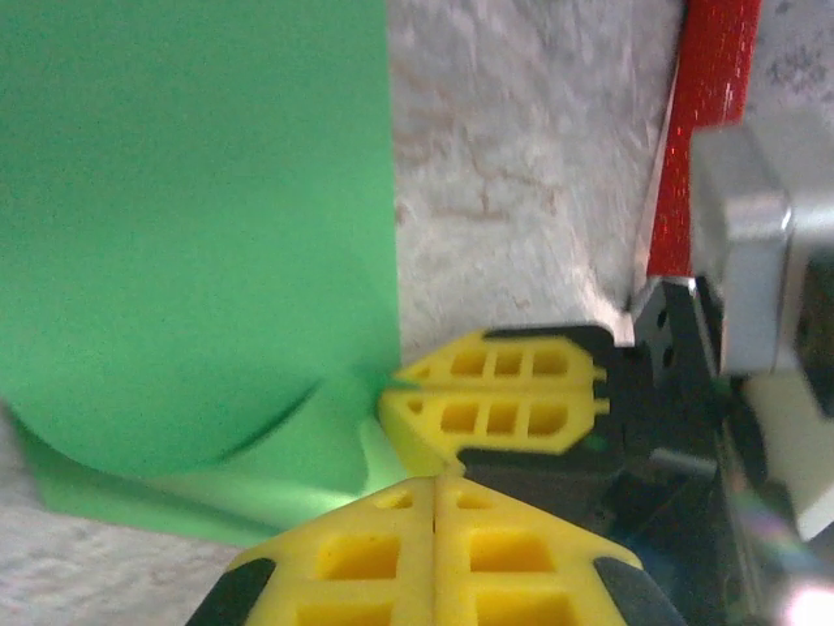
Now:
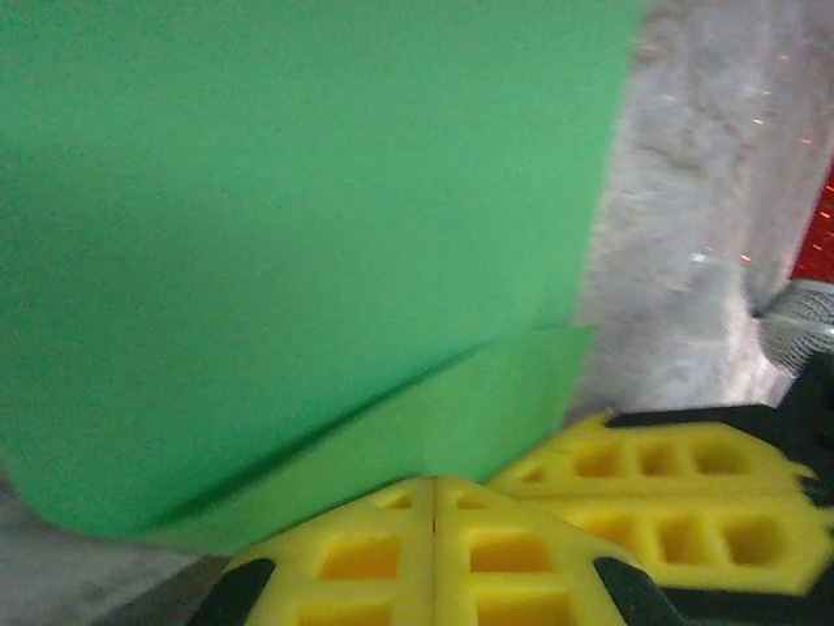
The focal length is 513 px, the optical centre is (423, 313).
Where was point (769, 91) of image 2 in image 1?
[561, 147]
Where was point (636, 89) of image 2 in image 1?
[417, 179]
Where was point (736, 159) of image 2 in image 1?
[546, 199]
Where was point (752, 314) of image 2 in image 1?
[622, 310]
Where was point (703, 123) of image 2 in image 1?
[495, 184]
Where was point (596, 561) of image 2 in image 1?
on the gripper
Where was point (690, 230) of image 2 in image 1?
[513, 258]
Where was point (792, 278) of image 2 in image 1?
[649, 275]
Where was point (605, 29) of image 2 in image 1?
[375, 152]
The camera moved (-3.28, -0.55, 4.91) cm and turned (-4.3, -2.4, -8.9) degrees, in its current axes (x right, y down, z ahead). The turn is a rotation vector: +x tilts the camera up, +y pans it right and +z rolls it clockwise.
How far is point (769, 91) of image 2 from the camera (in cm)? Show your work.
Match in image 1: (561, 147)
Lens distortion: small
Corrected for the turn = (561, 147) rotated by (4.3, 2.4, 8.9) degrees = (616, 127)
Disparity in x = 616 - 769 = -153 px
Pixels from centre = 616 - 423 = 193 px
Depth = (focal length * move right - pixels from centre * move ahead) / disparity = (513 * (-3.28) - 193 * 4.91) / (-153) = (-1682.64 - 947.63) / (-153) = -2630.27 / (-153) = 17.2 cm
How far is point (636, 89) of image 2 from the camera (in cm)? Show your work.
Match in image 1: (417, 179)
Lens distortion: small
Corrected for the turn = (417, 179) rotated by (4.3, 2.4, 8.9) degrees = (463, 139)
Disparity in x = 463 - 636 = -173 px
Pixels from centre = 463 - 423 = 40 px
Depth = (focal length * move right - pixels from centre * move ahead) / disparity = (513 * (-3.28) - 40 * 4.91) / (-173) = (-1682.64 - 196.4) / (-173) = -1879.04 / (-173) = 10.9 cm
